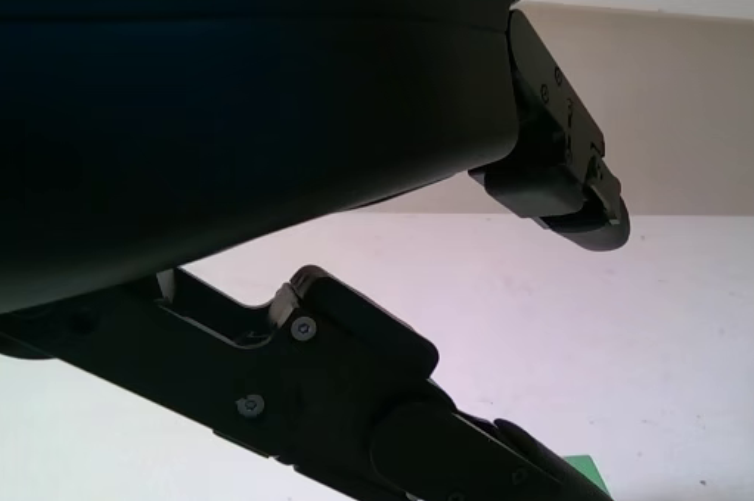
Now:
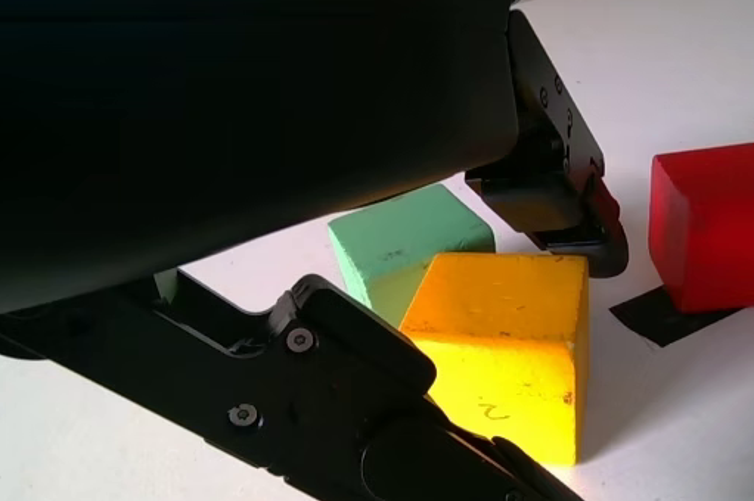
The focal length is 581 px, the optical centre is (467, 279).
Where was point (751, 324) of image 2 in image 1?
out of view
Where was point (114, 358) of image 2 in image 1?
on the gripper
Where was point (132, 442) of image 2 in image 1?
out of view
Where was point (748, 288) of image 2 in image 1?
out of view
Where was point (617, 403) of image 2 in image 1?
out of view
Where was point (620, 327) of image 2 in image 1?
out of view
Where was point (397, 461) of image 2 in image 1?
on the gripper
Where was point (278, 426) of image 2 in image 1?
on the gripper
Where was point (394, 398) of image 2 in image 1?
on the gripper
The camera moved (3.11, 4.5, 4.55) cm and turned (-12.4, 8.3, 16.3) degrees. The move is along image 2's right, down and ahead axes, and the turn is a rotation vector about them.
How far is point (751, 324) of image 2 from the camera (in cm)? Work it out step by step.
Same point in image 1: out of view, so can't triangulate
Depth by eye ≈ 21.6 cm
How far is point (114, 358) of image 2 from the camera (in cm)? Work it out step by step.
Same point in image 1: it moves with the camera, so can't triangulate
Depth by eye ≈ 7.4 cm
